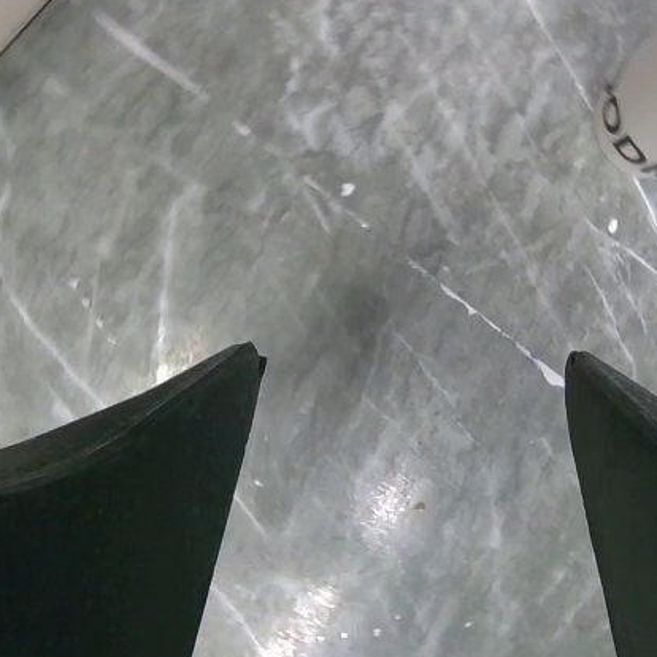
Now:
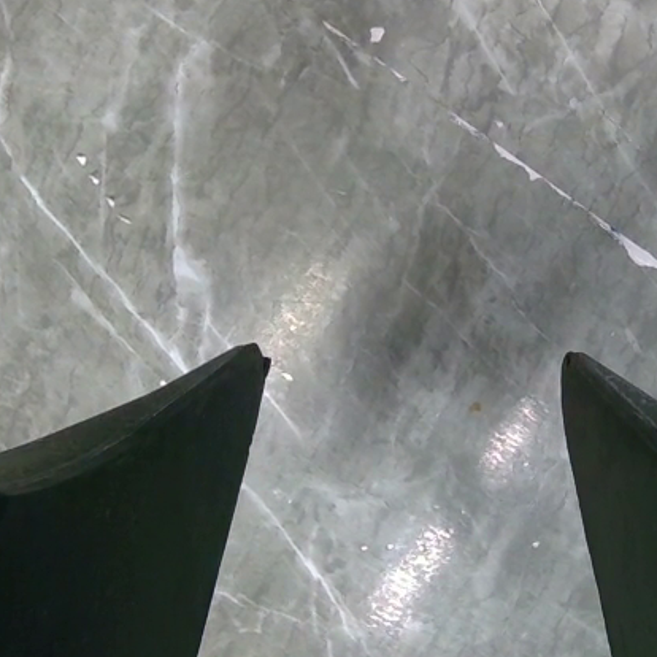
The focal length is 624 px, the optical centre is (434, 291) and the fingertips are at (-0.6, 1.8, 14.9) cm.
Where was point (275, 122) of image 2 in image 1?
[257, 258]
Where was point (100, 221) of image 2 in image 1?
[87, 340]
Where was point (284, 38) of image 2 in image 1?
[269, 187]
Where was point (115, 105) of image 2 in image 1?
[109, 235]
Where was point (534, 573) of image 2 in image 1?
[465, 651]
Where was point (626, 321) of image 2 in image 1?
[542, 431]
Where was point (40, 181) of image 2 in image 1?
[29, 301]
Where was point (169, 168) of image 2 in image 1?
[158, 293]
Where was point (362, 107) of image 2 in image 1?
[333, 248]
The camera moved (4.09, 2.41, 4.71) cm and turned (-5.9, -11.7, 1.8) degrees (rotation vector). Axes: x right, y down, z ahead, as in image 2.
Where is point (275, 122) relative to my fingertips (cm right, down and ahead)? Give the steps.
In image 1: (257, 258)
Lens distortion: small
Corrected for the turn = (257, 258) rotated by (5.9, 11.7, -1.8) degrees = (386, 199)
Disparity in x = 386 - 275 = 111 px
Pixels from centre = 386 - 434 = -48 px
Depth = (focal length × move right - pixels from centre × move ahead) / disparity = (624 × 4.09 - (-48) × 4.71) / 111 = (2552.16 - (-226.08)) / 111 = 2778.24 / 111 = 25.0 cm
Right of the camera = (x - centre x) × depth / focal length = (275 - 434) × 25.0 / 624 = -6.4 cm
Down from the camera = (y - centre y) × depth / focal length = (122 - 291) × 25.0 / 624 = -6.8 cm
Offset = (right, down, depth) - fingertips = (-6.4, -6.8, 25.0) - (-0.6, 1.8, 14.9) = (-5.8, -8.6, 10.1) cm
Would closing now pinch that exact spot? no
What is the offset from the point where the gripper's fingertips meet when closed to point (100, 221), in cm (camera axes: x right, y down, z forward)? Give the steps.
In image 1: (87, 340)
Lens distortion: small
Corrected for the turn = (87, 340) rotated by (5.9, 11.7, -1.8) degrees = (240, 282)
Disparity in x = 240 - 100 = 140 px
Pixels from centre = 240 - 434 = -194 px
Depth = (focal length × move right - pixels from centre × move ahead) / disparity = (624 × 4.09 - (-194) × 4.71) / 140 = (2552.16 - (-913.74)) / 140 = 3465.9 / 140 = 24.8 cm
Right of the camera = (x - centre x) × depth / focal length = (100 - 434) × 24.8 / 624 = -13.3 cm
Down from the camera = (y - centre y) × depth / focal length = (221 - 291) × 24.8 / 624 = -2.8 cm
Offset = (right, down, depth) - fingertips = (-13.3, -2.8, 24.8) - (-0.6, 1.8, 14.9) = (-12.7, -4.6, 9.9) cm
Would closing now pinch that exact spot? no
